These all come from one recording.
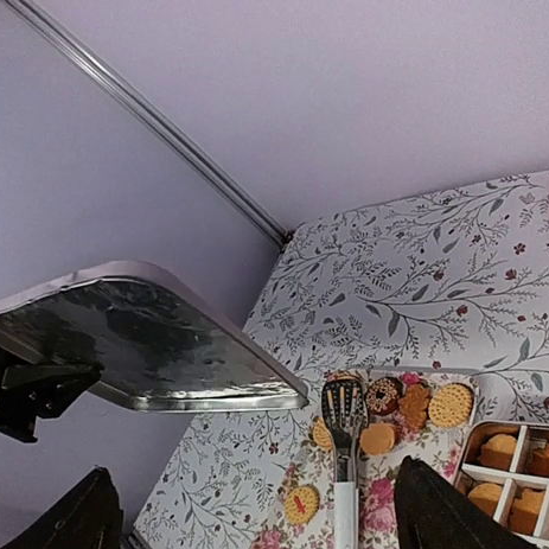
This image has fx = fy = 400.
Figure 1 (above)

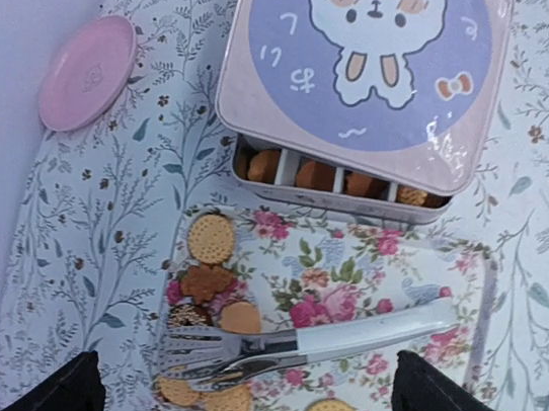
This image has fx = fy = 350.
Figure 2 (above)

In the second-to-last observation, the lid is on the left.
